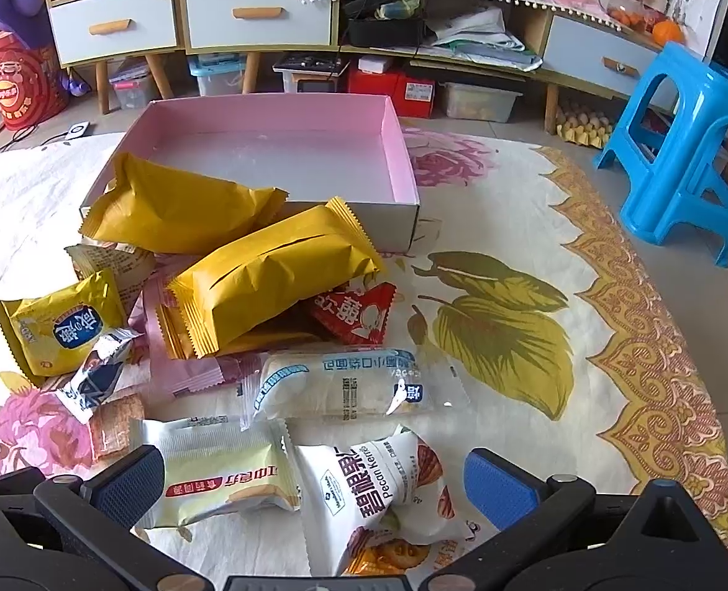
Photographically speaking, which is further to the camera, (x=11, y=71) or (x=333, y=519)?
(x=11, y=71)

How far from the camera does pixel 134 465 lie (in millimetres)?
100

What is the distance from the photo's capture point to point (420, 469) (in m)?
0.19

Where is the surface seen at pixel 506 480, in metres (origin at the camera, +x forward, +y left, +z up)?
(0.105, -0.037, -0.045)

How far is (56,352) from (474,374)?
0.27m

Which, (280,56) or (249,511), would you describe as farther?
(280,56)

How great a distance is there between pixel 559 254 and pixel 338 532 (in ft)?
0.99

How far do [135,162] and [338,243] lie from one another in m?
0.12

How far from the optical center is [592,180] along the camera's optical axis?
112.3 cm

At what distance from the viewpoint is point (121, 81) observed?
3.619ft

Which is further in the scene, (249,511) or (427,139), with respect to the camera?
(427,139)

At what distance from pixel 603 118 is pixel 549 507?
5.153 ft

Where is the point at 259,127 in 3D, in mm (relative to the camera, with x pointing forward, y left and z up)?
(460, 107, 181)

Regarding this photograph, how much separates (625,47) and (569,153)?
375mm

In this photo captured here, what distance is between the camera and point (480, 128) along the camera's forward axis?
121.1 cm

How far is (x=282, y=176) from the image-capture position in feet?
1.33

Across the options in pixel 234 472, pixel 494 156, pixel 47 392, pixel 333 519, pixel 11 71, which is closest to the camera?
pixel 333 519

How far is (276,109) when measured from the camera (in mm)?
448

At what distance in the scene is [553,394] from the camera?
0.28m

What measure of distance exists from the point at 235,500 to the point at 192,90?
51.56 inches

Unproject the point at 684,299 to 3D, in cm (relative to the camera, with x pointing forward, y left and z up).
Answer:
(87.0, -73.5, 1.1)

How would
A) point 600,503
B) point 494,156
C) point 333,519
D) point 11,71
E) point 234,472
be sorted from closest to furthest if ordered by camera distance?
point 600,503 < point 333,519 < point 234,472 < point 494,156 < point 11,71

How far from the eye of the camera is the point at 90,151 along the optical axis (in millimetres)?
440
